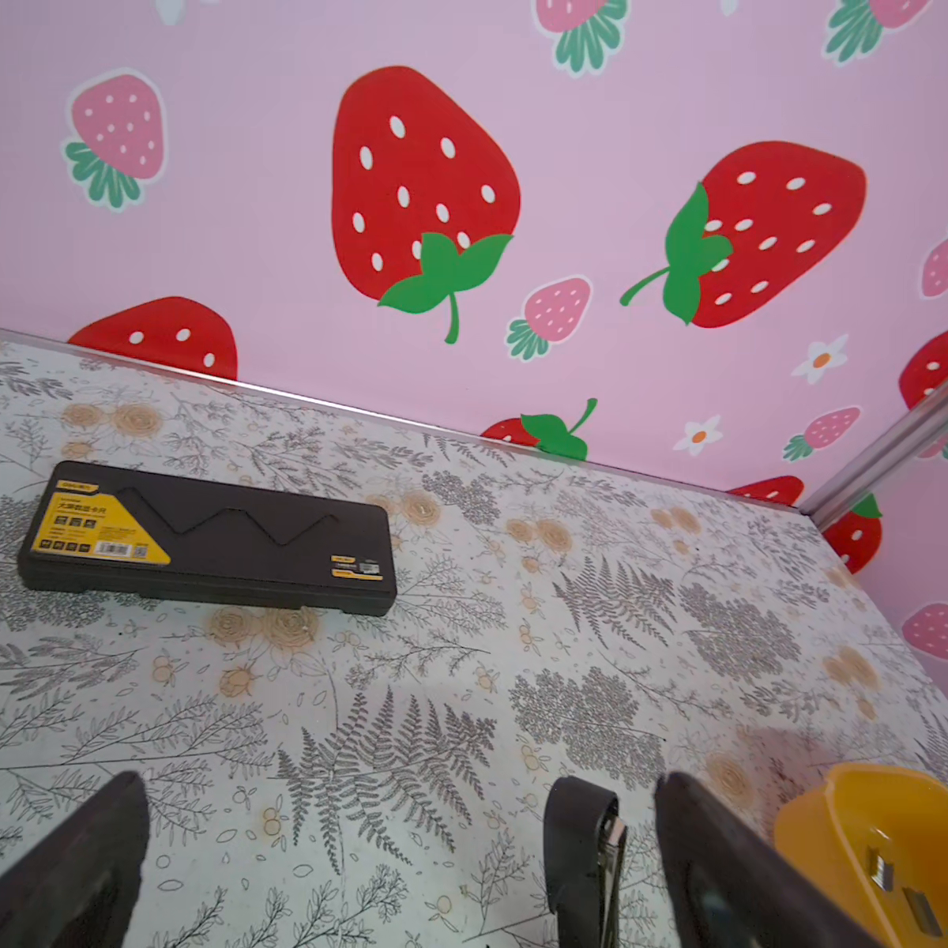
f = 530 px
How far does the hand need to go straight ahead to be even with the black case @ (261, 547)? No need to be exact.
=> 27 cm
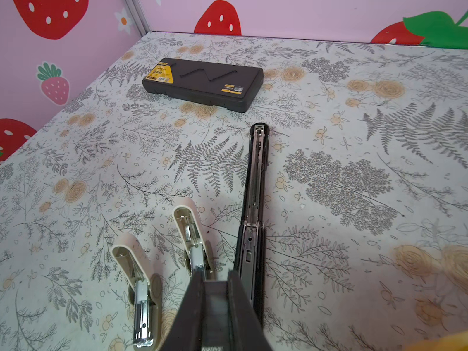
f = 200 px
How far does the hand need to go straight ahead to be even with the small yellow sticker @ (161, 75)? No need to be exact.
=> 40 cm
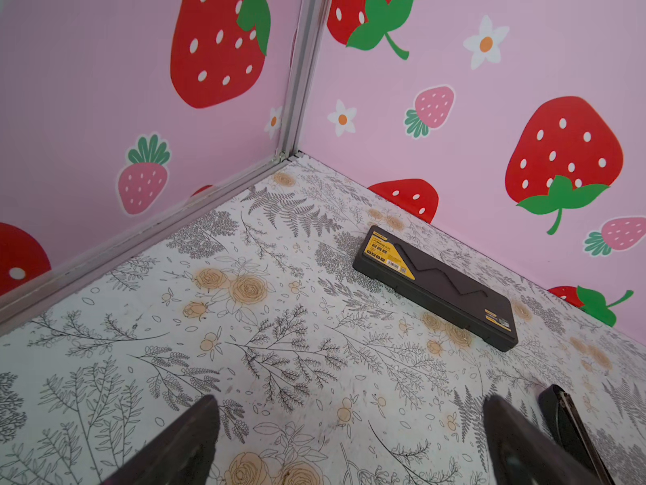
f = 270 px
How far does the hand need to go straight ahead to be even with the black case @ (443, 290)? No need to be exact.
=> 26 cm
